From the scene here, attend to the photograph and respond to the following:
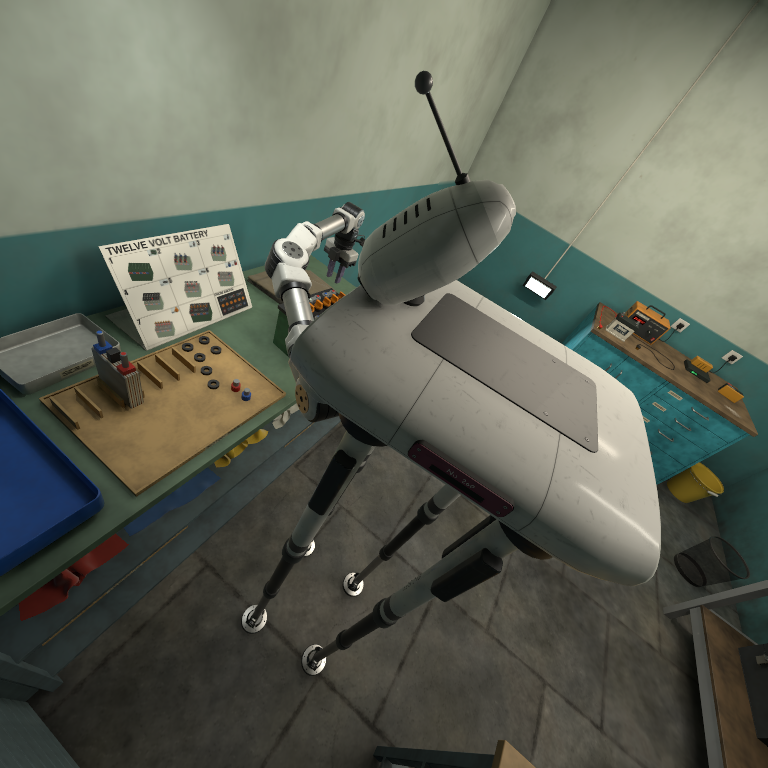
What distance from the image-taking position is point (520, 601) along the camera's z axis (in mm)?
1858

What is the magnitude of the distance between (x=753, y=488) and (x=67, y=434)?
430.8 cm

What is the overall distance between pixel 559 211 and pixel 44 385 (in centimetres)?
324.1

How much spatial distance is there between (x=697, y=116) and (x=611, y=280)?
1053 mm

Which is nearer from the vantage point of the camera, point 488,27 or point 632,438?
point 632,438

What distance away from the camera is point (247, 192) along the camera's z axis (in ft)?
4.268

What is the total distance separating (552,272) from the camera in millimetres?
3017

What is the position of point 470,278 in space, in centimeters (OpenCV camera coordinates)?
(83.2, -101.5, 340.4)

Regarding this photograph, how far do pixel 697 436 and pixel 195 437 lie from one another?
309.2 centimetres

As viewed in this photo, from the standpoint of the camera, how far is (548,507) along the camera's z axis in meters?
0.394

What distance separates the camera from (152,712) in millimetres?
1151

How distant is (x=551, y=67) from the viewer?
2437 millimetres

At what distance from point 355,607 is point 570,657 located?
1.132 metres

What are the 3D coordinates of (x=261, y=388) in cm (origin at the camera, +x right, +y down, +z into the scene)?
(-39.3, 1.4, 113.5)

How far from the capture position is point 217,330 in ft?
4.092

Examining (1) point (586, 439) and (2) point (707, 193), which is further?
(2) point (707, 193)

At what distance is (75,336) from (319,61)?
1.189m

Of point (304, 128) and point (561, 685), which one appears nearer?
point (304, 128)

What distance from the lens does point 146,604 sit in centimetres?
132.2

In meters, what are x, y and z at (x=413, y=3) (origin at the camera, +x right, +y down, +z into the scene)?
(0.115, -1.487, 1.383)

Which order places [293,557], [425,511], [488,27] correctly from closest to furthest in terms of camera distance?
[293,557] → [425,511] → [488,27]

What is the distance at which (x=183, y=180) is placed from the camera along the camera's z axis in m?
1.082

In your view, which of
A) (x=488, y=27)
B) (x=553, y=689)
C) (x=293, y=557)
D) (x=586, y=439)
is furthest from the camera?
(x=488, y=27)
